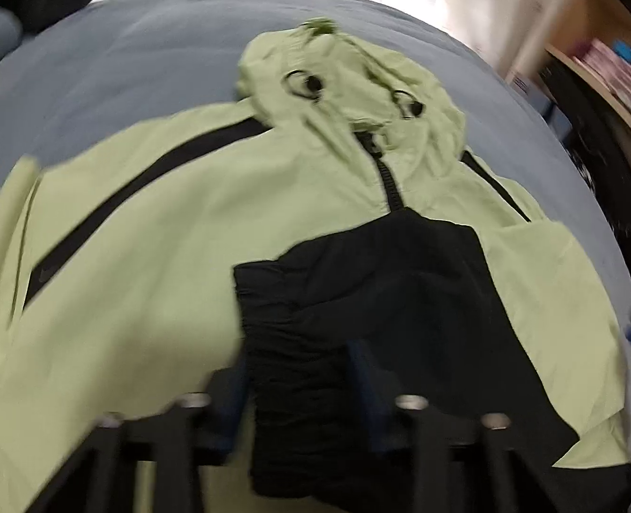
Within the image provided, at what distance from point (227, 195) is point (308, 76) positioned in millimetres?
152

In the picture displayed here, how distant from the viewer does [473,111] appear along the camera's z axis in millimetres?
367

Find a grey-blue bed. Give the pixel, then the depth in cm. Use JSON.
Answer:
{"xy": [120, 62], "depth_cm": 25.0}

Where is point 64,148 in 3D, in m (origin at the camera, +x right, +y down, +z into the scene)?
(-0.215, -0.099, 0.170)

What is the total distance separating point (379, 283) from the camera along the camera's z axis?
0.150m

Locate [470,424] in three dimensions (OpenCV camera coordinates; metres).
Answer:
(0.046, 0.047, 0.065)

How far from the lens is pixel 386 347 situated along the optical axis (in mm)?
134

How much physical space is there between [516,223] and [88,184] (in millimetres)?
355

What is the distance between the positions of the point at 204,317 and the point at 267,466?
74 mm

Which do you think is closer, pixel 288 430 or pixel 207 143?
pixel 288 430

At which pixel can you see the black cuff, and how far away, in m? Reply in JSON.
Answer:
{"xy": [300, 407], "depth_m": 0.110}

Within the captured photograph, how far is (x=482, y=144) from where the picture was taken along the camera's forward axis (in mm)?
311

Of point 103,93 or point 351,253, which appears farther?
point 103,93

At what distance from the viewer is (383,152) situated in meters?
0.232

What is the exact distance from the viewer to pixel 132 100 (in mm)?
212

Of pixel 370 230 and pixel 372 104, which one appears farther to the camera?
pixel 372 104

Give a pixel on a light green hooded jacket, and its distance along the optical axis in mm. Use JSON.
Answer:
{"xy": [187, 246], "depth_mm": 141}

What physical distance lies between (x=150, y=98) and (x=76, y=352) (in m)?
0.236

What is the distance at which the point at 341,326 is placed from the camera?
134 millimetres

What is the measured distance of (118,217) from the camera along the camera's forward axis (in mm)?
132
